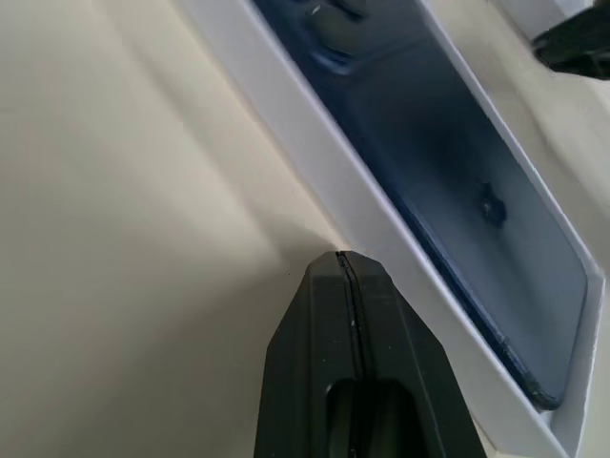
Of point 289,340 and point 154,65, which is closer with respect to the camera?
point 289,340

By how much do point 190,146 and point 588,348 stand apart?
0.490ft

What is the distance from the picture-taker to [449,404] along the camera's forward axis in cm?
5.7

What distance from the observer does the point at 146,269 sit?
7.9cm

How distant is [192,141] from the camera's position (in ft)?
0.306

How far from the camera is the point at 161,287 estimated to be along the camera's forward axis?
3.11 inches

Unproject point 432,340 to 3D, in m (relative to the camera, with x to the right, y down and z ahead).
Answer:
(0.022, 0.019, 0.066)

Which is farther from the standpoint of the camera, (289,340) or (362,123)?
(362,123)

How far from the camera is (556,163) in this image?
0.758 feet

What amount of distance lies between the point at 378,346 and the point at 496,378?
0.171 feet

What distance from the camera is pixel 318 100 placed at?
0.097 metres

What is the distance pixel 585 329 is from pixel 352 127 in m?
0.121

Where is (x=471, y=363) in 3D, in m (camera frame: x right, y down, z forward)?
(0.042, 0.034, 0.096)

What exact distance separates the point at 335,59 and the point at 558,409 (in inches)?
4.76

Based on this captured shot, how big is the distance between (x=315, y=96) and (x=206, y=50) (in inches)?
1.30

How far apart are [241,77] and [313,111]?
0.023m

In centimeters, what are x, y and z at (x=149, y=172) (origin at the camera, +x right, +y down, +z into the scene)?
(-3.6, -1.3, 8.5)

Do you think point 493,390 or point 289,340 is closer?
point 289,340

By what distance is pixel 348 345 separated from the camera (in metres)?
0.062

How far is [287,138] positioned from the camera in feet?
0.338

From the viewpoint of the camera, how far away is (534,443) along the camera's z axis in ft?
0.319
